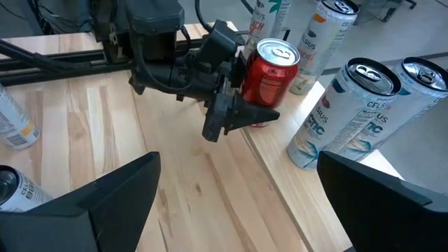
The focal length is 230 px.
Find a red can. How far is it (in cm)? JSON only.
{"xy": [273, 61], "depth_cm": 26.4}
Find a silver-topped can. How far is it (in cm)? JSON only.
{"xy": [361, 92], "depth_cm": 20.8}
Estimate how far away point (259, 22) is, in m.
0.380
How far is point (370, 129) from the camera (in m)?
0.284
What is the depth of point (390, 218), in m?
0.068
